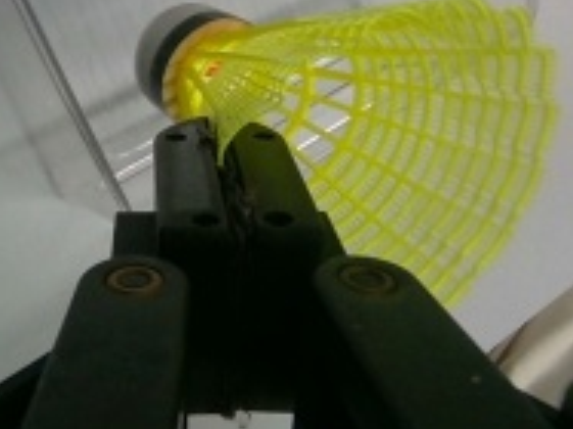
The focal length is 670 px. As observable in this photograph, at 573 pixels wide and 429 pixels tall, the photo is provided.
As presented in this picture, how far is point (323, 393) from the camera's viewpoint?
8.0 cm

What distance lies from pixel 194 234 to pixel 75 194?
0.16 m

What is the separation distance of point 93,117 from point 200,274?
160 mm

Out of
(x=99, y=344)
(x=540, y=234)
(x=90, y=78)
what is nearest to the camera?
(x=99, y=344)

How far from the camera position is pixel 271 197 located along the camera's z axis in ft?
0.30

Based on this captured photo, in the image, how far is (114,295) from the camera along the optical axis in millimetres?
71

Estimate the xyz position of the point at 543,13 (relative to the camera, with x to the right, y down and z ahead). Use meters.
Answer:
(0.124, -0.099, 0.350)

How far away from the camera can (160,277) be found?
75 millimetres

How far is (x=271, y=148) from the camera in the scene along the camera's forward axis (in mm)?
116

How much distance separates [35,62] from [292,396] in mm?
168

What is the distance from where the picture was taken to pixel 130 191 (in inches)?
9.54

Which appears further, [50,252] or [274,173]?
[50,252]

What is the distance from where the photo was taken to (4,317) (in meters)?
0.23

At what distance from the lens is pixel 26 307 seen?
0.23 metres

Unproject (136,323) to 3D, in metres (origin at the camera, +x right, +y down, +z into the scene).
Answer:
(-0.015, 0.011, 0.067)

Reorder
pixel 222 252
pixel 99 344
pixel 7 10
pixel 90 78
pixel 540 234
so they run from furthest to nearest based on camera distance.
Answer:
pixel 540 234
pixel 90 78
pixel 7 10
pixel 222 252
pixel 99 344

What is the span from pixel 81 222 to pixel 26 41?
67 millimetres

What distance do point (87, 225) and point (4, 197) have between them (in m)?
0.03

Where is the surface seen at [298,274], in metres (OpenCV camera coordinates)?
(0.001, 0.007, 0.086)

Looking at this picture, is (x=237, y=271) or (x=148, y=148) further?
(x=148, y=148)

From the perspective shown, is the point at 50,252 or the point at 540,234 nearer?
the point at 50,252

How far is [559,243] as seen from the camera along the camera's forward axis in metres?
0.39
